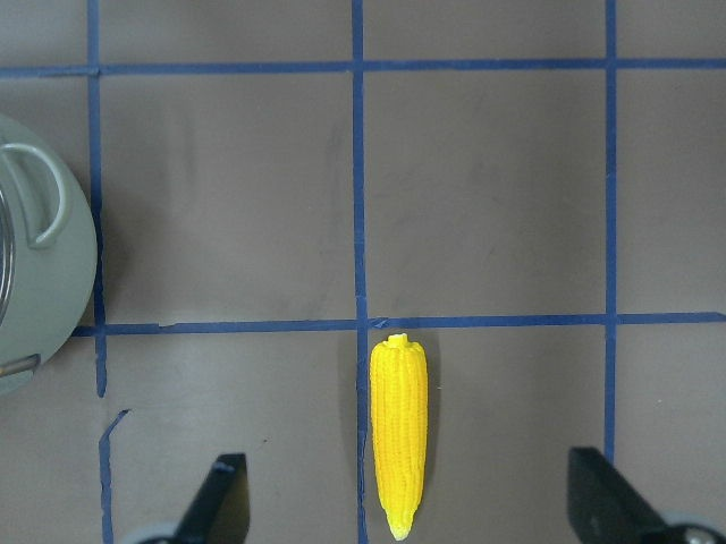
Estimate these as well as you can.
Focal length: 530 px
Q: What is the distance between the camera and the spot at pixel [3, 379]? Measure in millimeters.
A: 395
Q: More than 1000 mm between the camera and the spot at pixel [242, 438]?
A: no
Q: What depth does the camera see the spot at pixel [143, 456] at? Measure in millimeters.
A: 498
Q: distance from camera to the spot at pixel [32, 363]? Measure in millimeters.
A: 416
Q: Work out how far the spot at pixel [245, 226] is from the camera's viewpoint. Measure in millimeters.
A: 490
